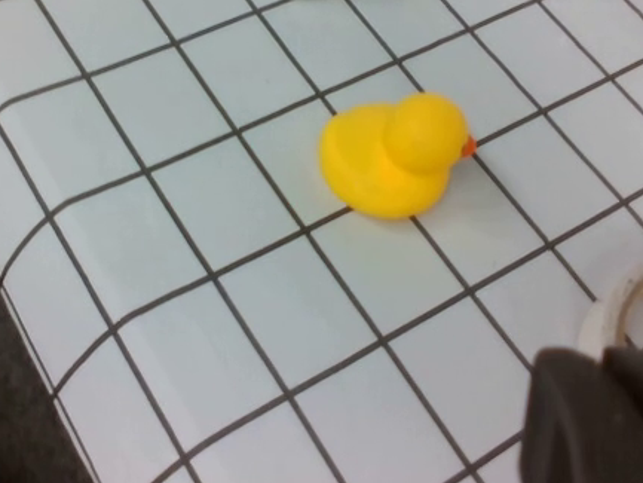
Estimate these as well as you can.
Please report the distance between the lens and the yellow duck. Use m.
Answer: 0.328m
Could a parallel gripper set to 0.1m close around the yellow duck?
Answer: yes
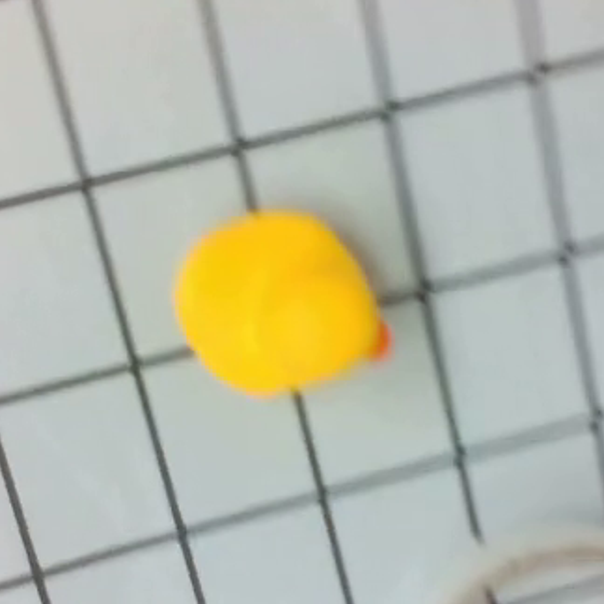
Please report the distance between the lens and the yellow duck. Use m.
Answer: 0.280m
